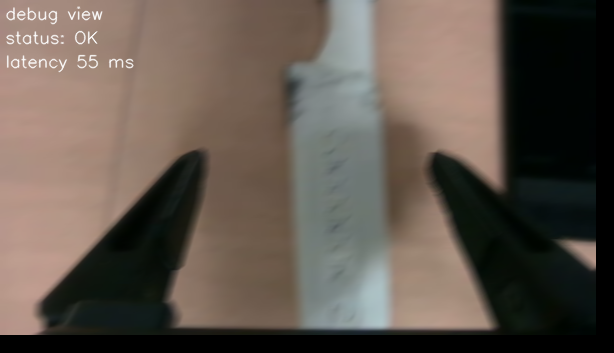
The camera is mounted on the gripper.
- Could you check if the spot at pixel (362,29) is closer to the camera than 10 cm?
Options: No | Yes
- No
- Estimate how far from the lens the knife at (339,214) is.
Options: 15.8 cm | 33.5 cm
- 15.8 cm
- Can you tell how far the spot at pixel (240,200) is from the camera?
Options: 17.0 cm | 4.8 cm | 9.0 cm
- 17.0 cm
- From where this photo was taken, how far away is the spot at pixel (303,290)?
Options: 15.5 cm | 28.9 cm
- 15.5 cm
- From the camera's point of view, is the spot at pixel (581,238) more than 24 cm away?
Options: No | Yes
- No
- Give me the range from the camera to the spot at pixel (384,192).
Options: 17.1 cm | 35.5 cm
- 17.1 cm
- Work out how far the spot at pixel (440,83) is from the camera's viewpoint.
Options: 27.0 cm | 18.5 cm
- 18.5 cm
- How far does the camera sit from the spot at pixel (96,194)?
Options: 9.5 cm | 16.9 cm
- 16.9 cm
